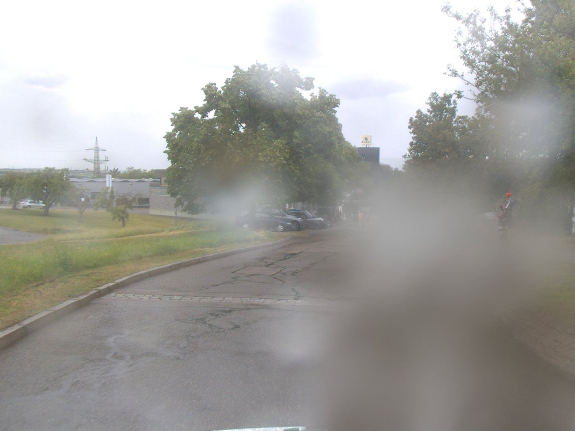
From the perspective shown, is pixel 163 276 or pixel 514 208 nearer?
pixel 163 276

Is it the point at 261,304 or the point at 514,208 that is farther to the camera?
the point at 514,208

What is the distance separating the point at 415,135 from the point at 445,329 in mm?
24617

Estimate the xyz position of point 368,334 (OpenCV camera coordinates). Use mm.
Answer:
(1047, 1477, 7514)

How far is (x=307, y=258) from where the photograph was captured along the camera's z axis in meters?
18.1

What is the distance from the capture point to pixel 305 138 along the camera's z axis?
32844 millimetres

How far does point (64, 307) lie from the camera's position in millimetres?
7939

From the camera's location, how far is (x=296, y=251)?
67.5 ft

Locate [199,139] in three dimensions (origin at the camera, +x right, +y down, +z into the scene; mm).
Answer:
(-4543, -3748, 30265)

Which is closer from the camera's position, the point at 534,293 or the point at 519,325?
the point at 519,325

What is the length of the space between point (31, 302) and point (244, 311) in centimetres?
302

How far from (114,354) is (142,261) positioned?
8695 mm

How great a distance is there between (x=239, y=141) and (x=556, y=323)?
23.5 m

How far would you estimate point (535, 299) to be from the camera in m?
9.38

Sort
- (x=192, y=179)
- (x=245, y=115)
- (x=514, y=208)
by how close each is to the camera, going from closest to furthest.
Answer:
(x=192, y=179)
(x=245, y=115)
(x=514, y=208)

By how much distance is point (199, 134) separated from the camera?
31.0 meters

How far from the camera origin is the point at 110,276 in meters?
11.3

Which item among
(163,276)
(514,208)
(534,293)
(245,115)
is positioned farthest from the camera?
(514,208)

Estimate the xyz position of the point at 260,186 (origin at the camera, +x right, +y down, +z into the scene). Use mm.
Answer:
(-1575, -1581, 33313)

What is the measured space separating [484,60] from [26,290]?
8.03 m

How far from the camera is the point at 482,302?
407 inches

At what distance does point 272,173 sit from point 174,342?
23.8 metres

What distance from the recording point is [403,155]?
31878mm
